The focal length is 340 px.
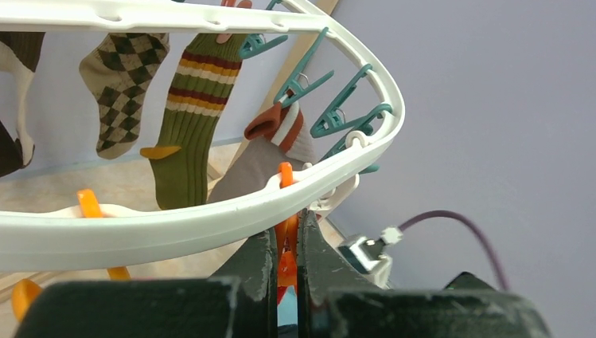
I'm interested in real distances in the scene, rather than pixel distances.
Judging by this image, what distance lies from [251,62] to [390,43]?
0.30 meters

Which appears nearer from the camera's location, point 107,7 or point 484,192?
point 107,7

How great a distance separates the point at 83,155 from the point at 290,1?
0.52 metres

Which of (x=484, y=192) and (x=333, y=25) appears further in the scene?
(x=484, y=192)

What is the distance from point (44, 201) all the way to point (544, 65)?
83.3cm

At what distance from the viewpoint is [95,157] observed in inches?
25.02

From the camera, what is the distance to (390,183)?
765mm

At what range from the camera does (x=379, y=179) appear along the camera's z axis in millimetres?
779

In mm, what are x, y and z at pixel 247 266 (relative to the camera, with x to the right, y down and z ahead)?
(-13, 24, 85)

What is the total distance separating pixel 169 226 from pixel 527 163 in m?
0.65

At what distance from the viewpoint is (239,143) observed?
0.93m

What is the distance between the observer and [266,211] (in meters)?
0.11

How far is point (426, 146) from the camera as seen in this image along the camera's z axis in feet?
2.28

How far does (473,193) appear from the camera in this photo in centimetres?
65.4

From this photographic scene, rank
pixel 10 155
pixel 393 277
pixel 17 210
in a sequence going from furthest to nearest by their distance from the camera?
pixel 393 277 → pixel 17 210 → pixel 10 155

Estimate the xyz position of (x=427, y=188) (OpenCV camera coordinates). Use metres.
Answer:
(0.267, 0.040, 0.712)

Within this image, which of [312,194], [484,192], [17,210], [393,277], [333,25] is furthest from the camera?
[393,277]

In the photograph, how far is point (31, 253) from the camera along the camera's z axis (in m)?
0.08

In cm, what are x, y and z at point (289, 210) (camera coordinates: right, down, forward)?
(-0.3, 1.5, 12.5)

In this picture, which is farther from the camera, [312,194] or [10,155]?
[10,155]

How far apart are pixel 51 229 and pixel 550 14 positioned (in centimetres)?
67.9

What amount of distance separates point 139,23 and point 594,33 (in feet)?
2.03

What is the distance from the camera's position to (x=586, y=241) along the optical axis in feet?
1.82
